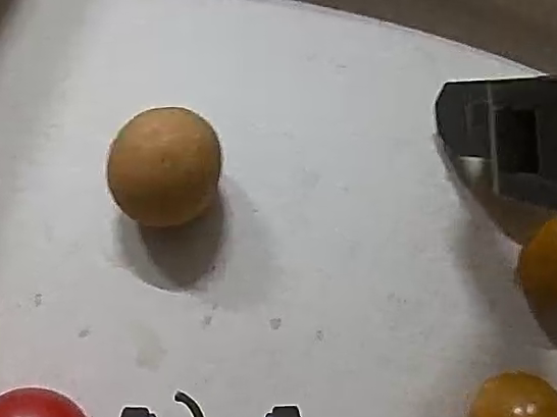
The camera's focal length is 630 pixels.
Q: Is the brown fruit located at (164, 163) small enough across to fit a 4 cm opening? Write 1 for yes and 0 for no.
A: 1
